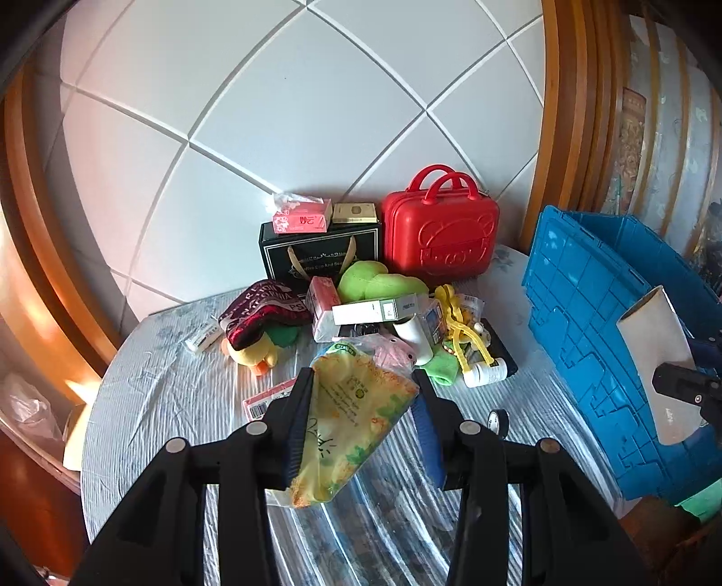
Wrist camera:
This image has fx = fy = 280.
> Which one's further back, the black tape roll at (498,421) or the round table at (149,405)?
The round table
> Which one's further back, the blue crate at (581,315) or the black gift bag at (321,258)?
The black gift bag
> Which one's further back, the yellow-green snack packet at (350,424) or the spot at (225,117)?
The spot at (225,117)
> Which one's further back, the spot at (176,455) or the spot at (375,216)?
The spot at (375,216)
